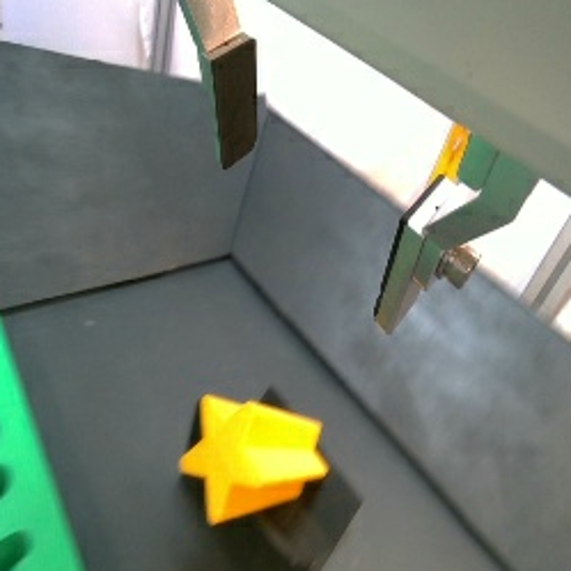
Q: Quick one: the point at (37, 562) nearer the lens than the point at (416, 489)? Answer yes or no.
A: Yes.
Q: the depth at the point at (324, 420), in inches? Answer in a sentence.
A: The point at (324, 420) lies at roughly 16.3in from the camera.
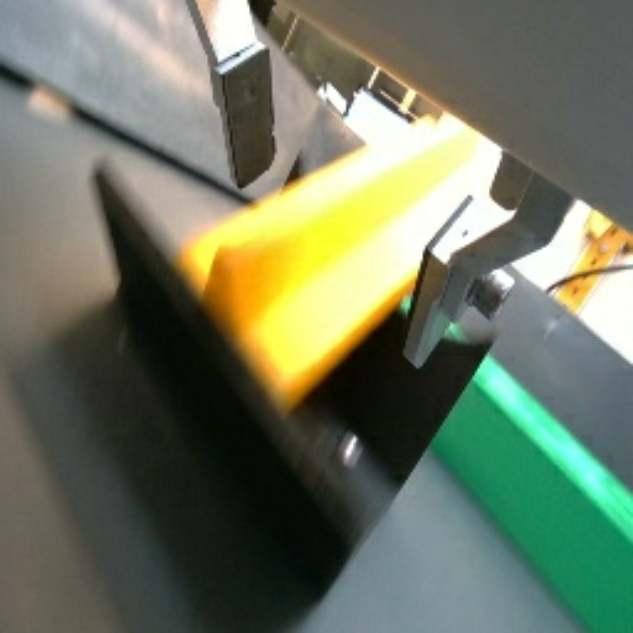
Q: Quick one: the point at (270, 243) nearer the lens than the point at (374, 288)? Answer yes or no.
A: Yes.
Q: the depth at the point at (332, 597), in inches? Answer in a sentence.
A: The point at (332, 597) lies at roughly 4.6in from the camera.
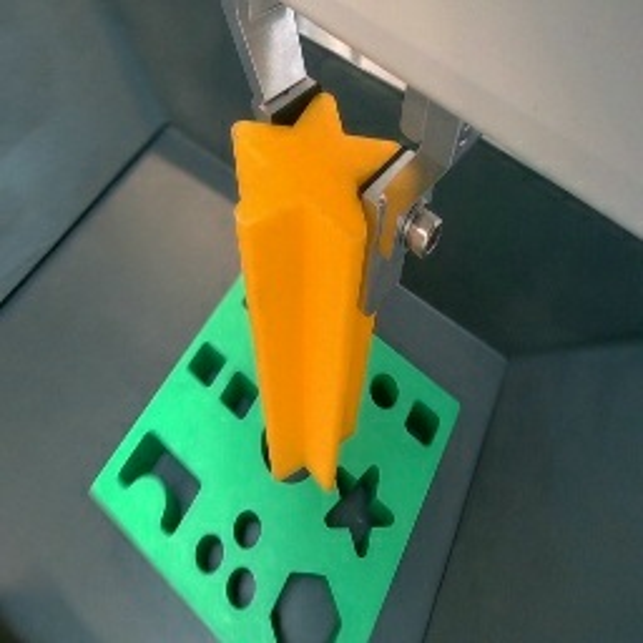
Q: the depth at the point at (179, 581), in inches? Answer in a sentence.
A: The point at (179, 581) lies at roughly 11.6in from the camera.
